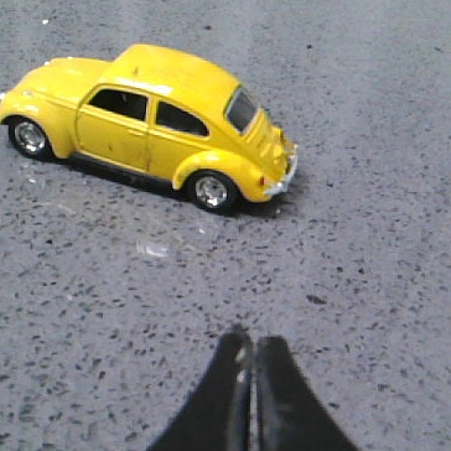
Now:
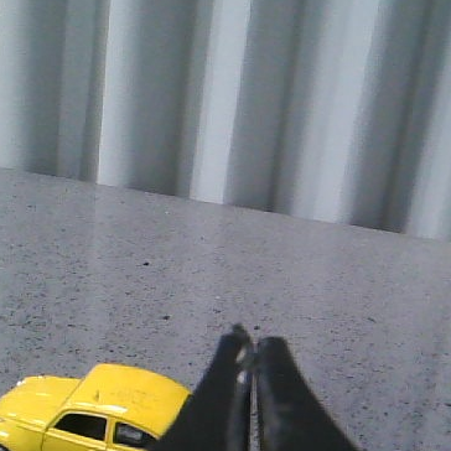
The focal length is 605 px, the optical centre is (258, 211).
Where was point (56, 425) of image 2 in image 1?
[90, 102]
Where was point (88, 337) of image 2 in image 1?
[122, 38]
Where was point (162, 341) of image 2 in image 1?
[204, 49]
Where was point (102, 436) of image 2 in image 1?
[142, 116]
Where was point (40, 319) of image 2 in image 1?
[67, 15]
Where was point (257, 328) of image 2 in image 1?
[309, 47]
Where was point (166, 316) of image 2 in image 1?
[208, 26]
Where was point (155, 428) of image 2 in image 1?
[204, 111]
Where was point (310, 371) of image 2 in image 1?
[368, 91]
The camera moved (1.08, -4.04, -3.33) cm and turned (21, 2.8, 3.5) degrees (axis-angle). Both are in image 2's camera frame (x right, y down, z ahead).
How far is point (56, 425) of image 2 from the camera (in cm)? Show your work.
Same point in image 1: (90, 102)
Lens distortion: small
With the camera's turn undone = (90, 102) rotated by (-21, -2.8, -3.5) degrees = (57, 338)
Parallax in y = 338 - 425 = -87 px
Pixels from centre = 338 - 211 = 127 px
Depth = (focal length · move down - pixels from centre · move ahead) / parallax = (605 · (-4.04) - 127 · (-3.33)) / (-87) = (-2444.2 - (-422.91)) / (-87) = -2021.29 / (-87) = 23.2 cm
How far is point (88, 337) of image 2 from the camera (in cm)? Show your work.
Same point in image 1: (122, 38)
Lens distortion: small
With the camera's turn undone = (122, 38) rotated by (-21, -2.8, -3.5) degrees = (92, 273)
Parallax in y = 273 - 337 = -64 px
Pixels from centre = 273 - 211 = 62 px
Depth = (focal length · move down - pixels from centre · move ahead) / parallax = (605 · (-4.04) - 62 · (-3.33)) / (-64) = (-2444.2 - (-206.46)) / (-64) = -2237.74 / (-64) = 35.0 cm
